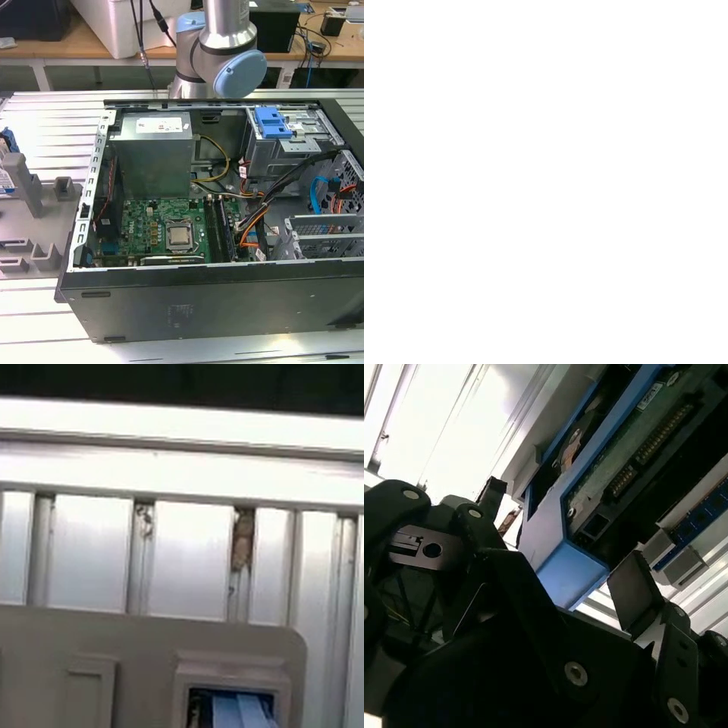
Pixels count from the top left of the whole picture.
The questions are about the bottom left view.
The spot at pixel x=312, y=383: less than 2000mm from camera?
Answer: yes
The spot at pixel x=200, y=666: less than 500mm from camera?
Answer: yes
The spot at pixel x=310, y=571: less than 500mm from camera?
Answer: yes
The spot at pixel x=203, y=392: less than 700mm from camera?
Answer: no
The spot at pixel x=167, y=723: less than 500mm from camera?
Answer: yes
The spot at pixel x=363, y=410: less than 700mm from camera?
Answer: no
